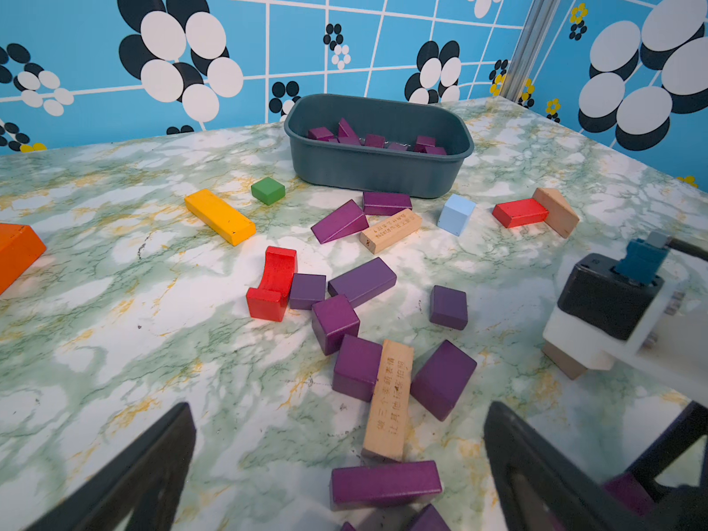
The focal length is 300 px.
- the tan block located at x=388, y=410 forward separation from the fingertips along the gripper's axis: 0.071m.
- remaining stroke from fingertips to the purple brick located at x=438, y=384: 0.084m.
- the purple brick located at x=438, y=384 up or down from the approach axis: Down.
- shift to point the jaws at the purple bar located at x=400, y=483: Right 0.036m, down 0.092m.
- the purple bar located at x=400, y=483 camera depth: 0.162m.
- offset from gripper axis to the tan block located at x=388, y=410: Right 0.037m, down 0.094m.
